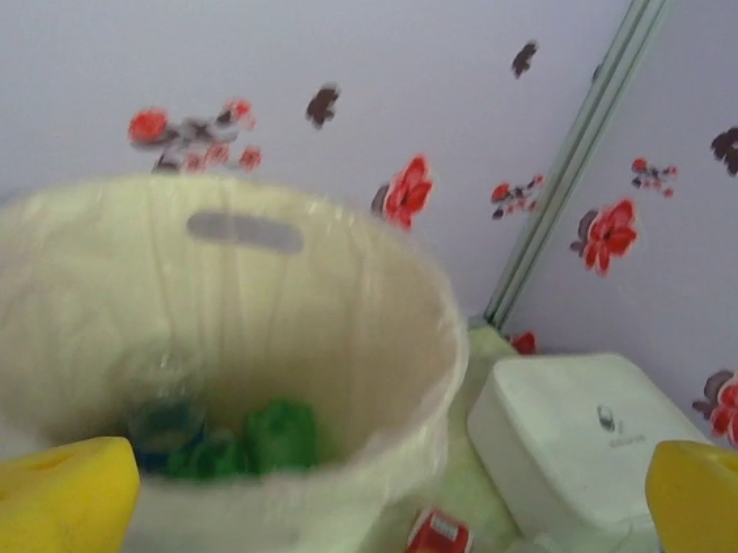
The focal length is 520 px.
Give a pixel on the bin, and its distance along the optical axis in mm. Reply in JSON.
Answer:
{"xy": [360, 300], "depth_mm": 392}

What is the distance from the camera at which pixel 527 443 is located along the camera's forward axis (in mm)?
534

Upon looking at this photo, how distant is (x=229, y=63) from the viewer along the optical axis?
44.0 centimetres

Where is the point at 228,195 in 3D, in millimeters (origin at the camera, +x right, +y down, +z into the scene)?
(-105, -61, 387)

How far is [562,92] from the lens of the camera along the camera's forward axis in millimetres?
679

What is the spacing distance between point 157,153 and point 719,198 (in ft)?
2.092

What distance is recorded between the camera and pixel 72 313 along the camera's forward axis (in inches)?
13.91

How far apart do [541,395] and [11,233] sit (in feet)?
1.739

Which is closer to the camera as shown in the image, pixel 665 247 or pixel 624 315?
pixel 665 247

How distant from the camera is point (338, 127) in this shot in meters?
0.533

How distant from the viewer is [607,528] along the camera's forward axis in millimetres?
469

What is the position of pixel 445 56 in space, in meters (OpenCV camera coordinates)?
(0.083, -0.238, 0.550)

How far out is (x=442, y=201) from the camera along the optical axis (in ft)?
2.242

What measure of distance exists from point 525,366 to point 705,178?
327 millimetres

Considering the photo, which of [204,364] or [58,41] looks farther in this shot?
[204,364]

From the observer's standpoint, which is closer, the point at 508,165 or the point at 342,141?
the point at 342,141

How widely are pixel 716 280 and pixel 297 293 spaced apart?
53.5 cm

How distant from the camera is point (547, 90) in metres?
0.662
